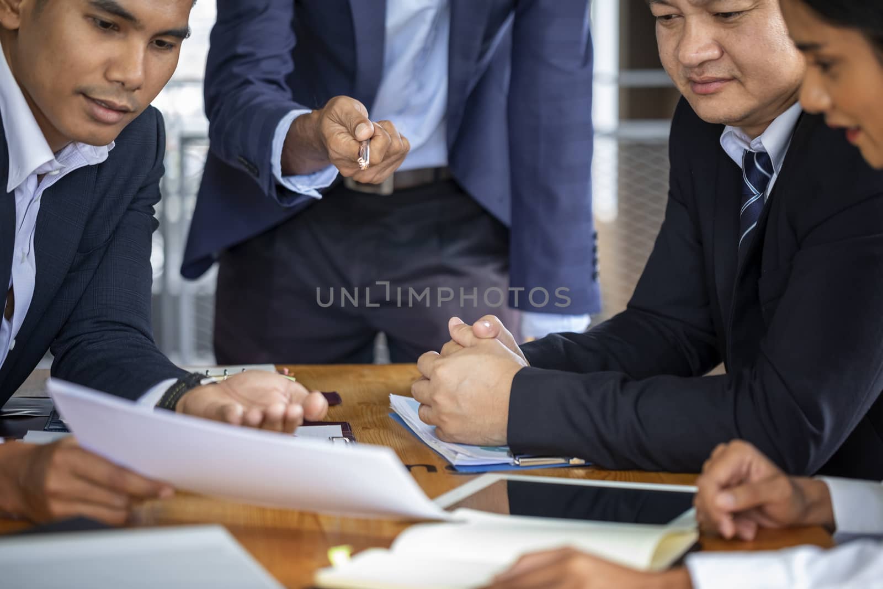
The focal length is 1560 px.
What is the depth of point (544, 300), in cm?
214.0
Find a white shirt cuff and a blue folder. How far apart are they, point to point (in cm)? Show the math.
White shirt cuff: at (298, 180), depth ≈ 207.0 cm
Blue folder: at (481, 466), depth ≈ 148.3 cm
Difference across the image ≈ 38.9 cm
Depth difference = 207.0 - 148.3 = 58.7 cm
Total distance = √(difference across the image² + depth difference²) = √(38.9² + 58.7²) = 70.4 cm
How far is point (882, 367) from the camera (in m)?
1.477
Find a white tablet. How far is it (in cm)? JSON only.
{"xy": [575, 499], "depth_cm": 138.1}
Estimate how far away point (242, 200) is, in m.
2.198
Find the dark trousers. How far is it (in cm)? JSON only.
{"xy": [360, 279], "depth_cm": 221.4}
